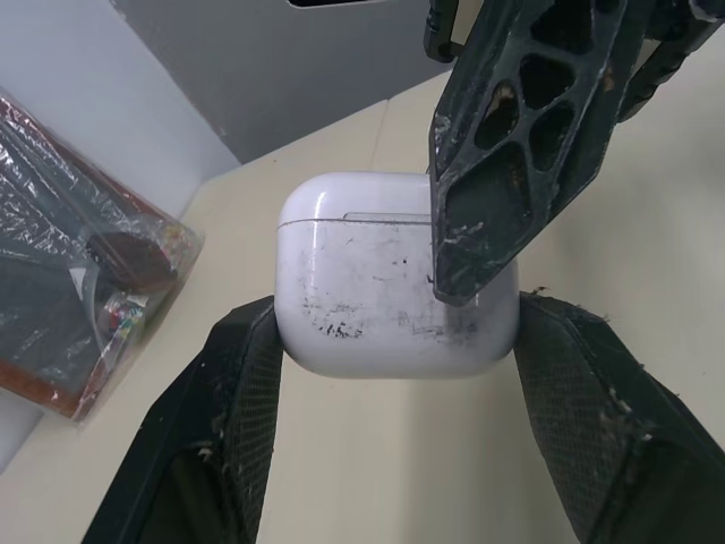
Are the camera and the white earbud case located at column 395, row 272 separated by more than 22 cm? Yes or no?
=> no
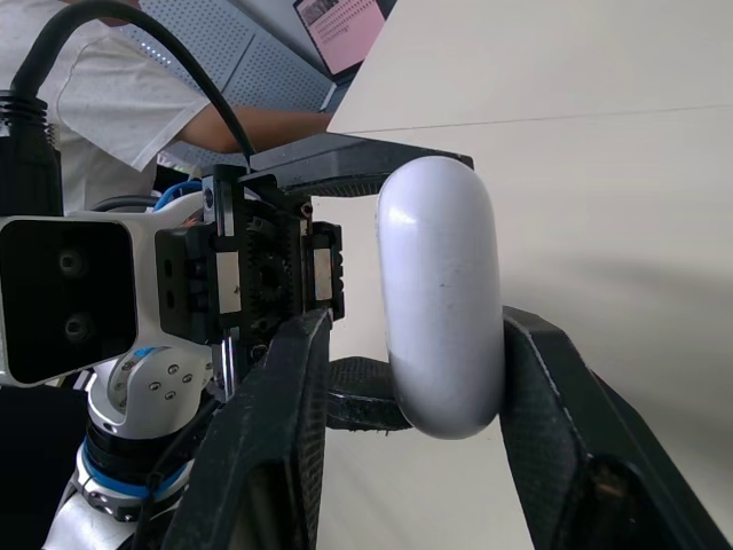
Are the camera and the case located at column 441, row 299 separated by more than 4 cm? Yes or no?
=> yes
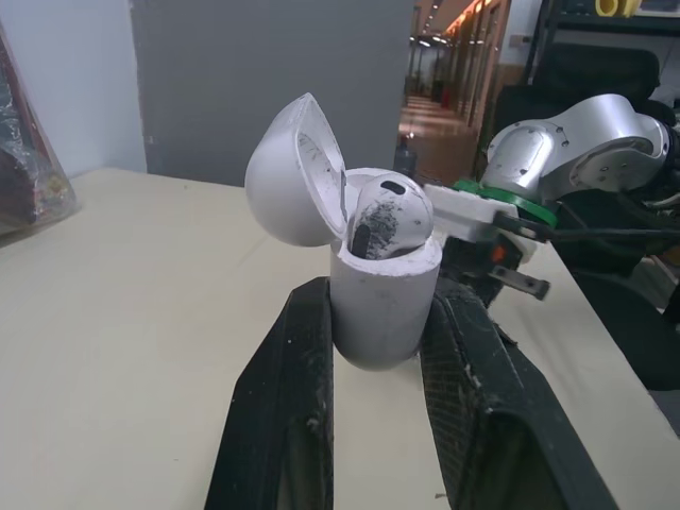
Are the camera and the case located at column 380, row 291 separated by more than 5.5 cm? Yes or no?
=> yes
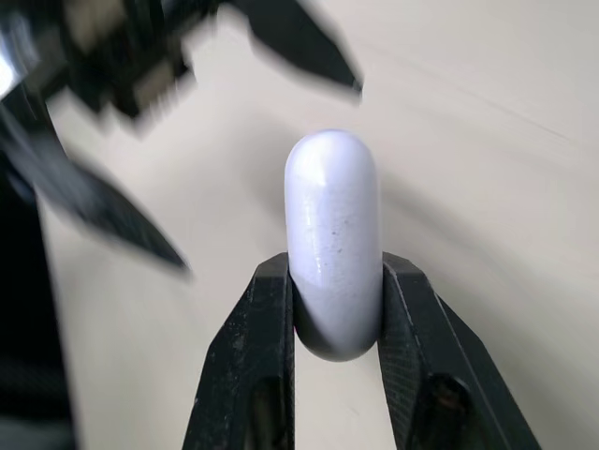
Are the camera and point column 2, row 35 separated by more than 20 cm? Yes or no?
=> no
